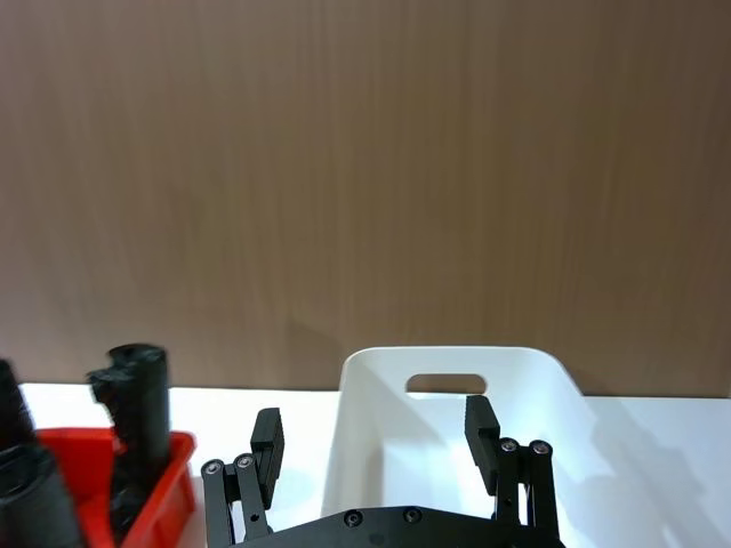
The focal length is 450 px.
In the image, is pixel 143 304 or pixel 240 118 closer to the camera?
pixel 240 118

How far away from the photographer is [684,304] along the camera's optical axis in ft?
1.558

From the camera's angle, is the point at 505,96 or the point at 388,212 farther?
the point at 388,212

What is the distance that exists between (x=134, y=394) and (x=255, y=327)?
210 millimetres

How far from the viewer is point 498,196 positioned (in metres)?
0.449

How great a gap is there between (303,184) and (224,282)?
0.496 ft

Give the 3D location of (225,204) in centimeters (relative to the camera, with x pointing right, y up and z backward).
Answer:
(-14.8, 7.5, -48.1)

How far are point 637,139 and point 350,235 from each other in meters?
0.291

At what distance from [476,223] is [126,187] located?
14.83 inches

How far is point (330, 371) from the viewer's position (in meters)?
0.553

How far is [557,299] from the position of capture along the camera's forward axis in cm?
48.7

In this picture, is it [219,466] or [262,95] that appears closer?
[219,466]

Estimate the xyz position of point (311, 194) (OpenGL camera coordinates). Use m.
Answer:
(-0.054, 0.083, -0.468)

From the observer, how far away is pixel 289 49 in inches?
16.42

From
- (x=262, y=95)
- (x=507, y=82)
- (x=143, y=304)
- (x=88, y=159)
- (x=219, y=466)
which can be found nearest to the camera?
(x=219, y=466)

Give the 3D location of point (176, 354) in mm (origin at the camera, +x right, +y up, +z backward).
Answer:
(-234, -100, -562)

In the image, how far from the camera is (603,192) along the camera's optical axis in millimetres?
438

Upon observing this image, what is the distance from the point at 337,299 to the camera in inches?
20.18

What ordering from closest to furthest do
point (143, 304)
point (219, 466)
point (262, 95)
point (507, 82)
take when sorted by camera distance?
point (219, 466), point (507, 82), point (262, 95), point (143, 304)

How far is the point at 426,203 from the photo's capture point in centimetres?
45.9

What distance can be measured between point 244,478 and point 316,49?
0.391 metres

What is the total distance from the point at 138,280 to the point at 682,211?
1.929ft

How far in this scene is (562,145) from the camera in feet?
1.393
